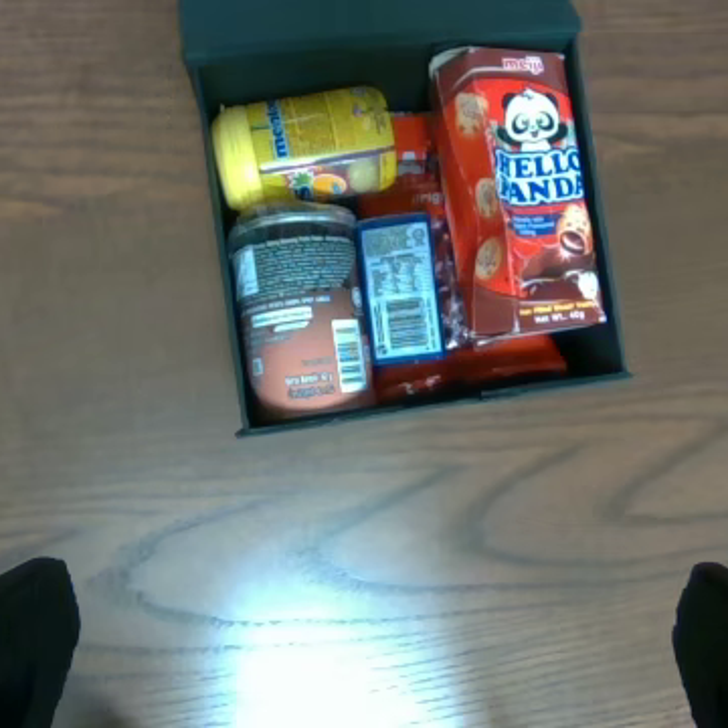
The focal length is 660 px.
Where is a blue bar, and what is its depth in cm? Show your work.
Location: (399, 288)
Endpoints: (393, 219), (408, 358)
Span in pixels = sqrt((408 - 393)^2 + (358 - 219)^2) = 140 px
Physical span: about 7.2 cm
Depth = focal length * physical span / span in pixels = 660 * 7.2 / 140 = 33.9 cm
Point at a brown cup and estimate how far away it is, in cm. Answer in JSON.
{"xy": [296, 304], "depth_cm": 32.0}
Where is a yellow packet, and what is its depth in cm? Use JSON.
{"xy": [302, 140], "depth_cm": 33.1}
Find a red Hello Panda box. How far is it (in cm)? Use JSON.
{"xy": [516, 193], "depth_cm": 32.1}
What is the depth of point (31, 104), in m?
0.375
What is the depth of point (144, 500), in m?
0.376
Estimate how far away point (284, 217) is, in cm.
32.0
